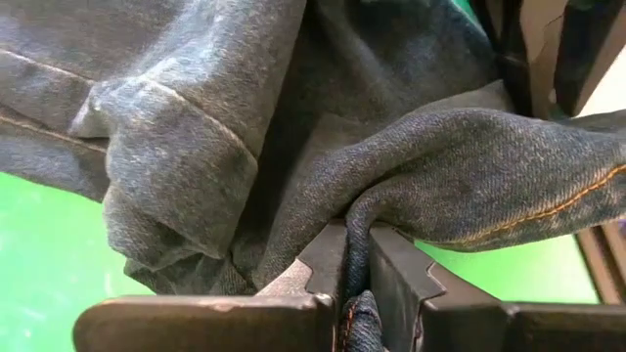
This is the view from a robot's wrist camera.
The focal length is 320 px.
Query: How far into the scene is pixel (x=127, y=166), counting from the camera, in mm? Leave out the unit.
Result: 99
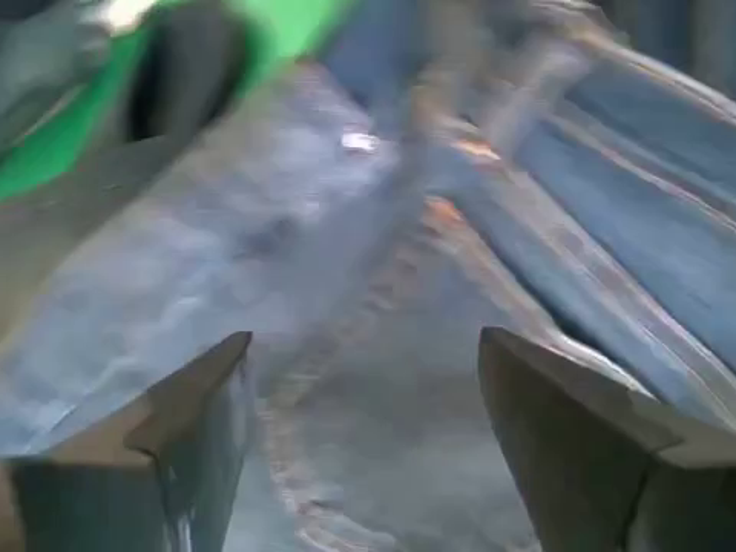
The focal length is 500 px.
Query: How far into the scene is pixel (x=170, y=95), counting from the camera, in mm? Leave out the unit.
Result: 332
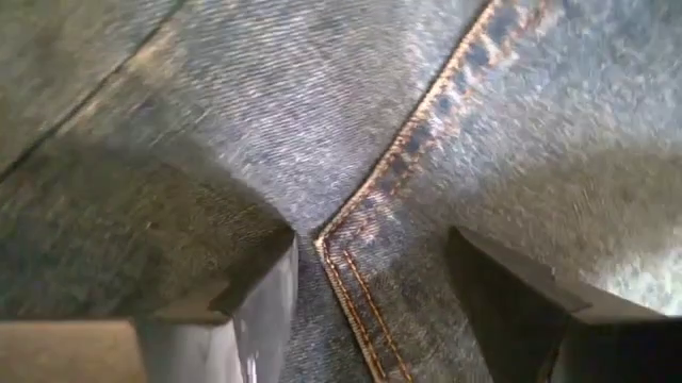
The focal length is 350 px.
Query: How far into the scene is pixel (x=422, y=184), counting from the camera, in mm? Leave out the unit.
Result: 110
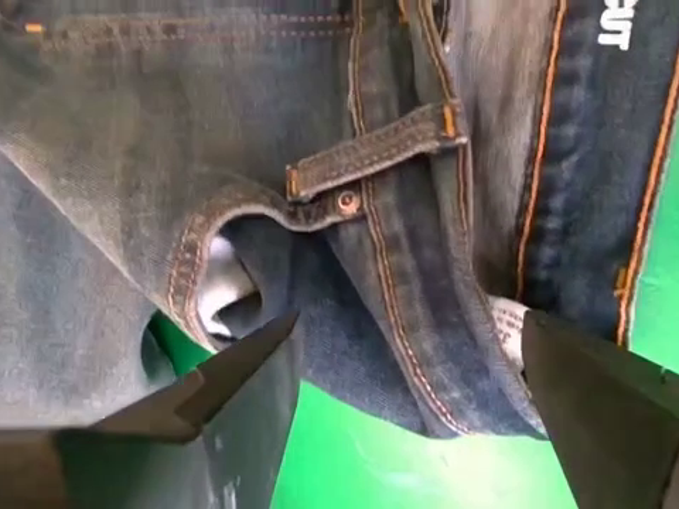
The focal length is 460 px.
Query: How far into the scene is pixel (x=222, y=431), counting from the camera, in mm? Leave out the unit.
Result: 62
